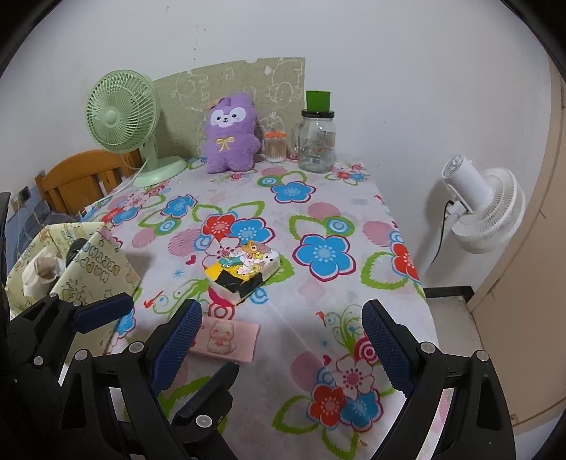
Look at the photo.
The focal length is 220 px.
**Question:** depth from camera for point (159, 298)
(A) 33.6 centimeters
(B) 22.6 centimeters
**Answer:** (B) 22.6 centimeters

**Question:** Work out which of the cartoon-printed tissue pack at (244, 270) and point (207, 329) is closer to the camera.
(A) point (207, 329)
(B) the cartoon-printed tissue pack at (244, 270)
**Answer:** (A) point (207, 329)

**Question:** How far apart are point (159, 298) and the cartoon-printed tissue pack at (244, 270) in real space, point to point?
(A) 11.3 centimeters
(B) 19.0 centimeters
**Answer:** (A) 11.3 centimeters

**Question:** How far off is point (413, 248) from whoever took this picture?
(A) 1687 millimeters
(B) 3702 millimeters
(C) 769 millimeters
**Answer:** (C) 769 millimeters

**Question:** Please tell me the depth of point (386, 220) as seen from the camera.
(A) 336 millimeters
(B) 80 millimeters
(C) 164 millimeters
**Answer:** (A) 336 millimeters

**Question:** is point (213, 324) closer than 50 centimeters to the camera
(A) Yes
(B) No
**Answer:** (A) Yes

